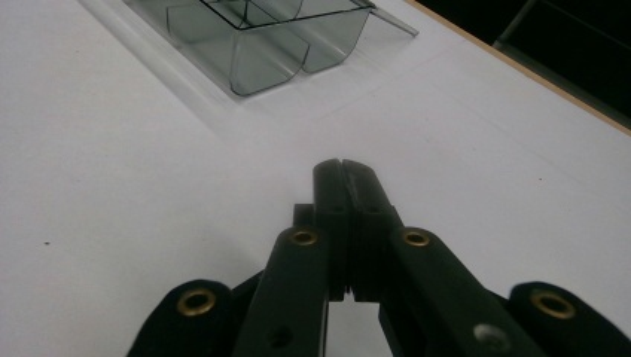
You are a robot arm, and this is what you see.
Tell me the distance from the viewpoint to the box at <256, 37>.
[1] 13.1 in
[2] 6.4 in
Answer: 2
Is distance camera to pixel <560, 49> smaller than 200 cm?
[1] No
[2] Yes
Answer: 2
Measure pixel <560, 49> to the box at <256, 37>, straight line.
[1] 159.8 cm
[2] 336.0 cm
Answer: 1
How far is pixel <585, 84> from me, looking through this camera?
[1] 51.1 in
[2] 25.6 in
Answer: 1
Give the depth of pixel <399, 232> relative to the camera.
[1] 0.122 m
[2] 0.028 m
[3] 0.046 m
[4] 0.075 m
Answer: 4
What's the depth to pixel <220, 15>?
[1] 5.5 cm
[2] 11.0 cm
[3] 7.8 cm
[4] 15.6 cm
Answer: 4
